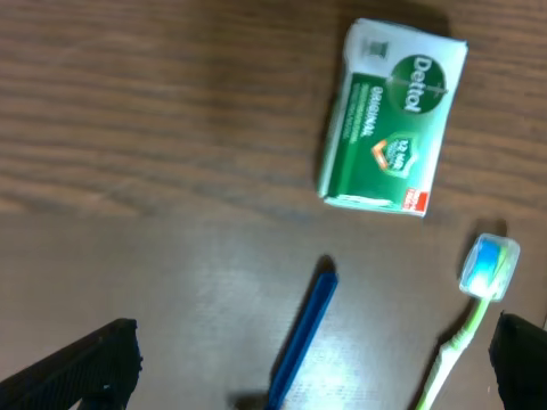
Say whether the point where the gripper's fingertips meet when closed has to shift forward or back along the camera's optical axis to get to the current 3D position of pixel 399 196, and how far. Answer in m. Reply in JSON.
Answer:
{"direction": "forward", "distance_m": 0.084}

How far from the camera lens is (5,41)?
199mm

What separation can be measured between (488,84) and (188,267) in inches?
7.74

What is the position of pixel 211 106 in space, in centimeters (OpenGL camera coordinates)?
(-3.2, 5.2, -20.0)

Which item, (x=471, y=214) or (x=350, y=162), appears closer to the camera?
(x=350, y=162)

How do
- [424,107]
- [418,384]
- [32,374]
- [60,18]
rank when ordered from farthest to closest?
[418,384], [60,18], [424,107], [32,374]

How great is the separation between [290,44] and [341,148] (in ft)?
0.209

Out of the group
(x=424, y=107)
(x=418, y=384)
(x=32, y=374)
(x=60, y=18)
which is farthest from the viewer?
(x=418, y=384)

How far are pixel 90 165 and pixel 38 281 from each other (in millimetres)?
75

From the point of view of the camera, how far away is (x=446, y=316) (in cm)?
21.8

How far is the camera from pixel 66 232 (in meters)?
0.216

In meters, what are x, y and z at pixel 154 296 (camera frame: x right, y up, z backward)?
(-0.068, -0.053, -0.222)

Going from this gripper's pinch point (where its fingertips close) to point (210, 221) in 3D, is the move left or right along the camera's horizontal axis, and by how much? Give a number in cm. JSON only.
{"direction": "left", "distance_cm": 4.3}

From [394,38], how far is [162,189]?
0.142 m

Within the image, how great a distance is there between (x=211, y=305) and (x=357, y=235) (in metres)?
0.095

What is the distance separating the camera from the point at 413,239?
0.210 metres

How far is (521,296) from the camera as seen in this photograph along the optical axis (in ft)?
0.704

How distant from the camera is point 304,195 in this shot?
0.208 m

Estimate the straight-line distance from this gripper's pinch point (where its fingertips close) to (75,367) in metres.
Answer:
0.050

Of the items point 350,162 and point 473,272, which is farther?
point 473,272

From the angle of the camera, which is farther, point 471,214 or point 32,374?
point 471,214

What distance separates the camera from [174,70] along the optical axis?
0.649ft

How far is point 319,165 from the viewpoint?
204mm

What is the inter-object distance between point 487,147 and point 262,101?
0.129 m

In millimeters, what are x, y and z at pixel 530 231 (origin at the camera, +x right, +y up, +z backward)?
(154, -16, -207)

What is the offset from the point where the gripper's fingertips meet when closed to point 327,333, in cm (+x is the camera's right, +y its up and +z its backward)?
(2.5, -4.4, -12.8)

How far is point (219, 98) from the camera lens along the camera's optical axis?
200mm
